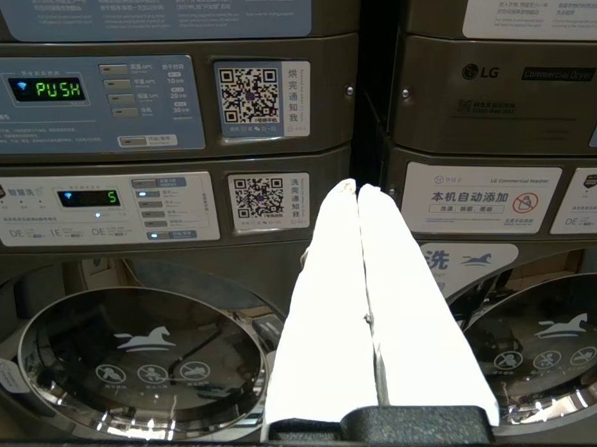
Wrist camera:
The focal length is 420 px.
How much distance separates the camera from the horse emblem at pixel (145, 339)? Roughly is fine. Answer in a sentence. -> In camera coordinates, the horse emblem at pixel (145, 339) has a depth of 29 inches.
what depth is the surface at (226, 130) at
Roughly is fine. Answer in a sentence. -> By my estimate, the surface at (226, 130) is 19 inches from the camera.
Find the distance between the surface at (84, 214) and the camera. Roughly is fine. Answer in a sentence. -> The surface at (84, 214) is at a depth of 21 inches.
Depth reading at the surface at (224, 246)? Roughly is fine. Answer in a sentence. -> Measured from the camera, the surface at (224, 246) is 23 inches away.
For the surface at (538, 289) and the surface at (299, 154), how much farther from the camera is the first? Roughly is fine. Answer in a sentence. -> Relative to the surface at (299, 154), the surface at (538, 289) is further back by 6 inches.
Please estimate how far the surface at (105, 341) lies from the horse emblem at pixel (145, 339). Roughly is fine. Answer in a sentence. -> The vector from the surface at (105, 341) to the horse emblem at pixel (145, 339) has a length of 3 inches.
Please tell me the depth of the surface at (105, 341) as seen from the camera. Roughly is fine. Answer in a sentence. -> From where the picture was taken, the surface at (105, 341) is about 29 inches away.
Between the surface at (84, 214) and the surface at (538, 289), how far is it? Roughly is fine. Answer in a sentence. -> Going straight from the surface at (538, 289) to the surface at (84, 214) covers 27 inches.
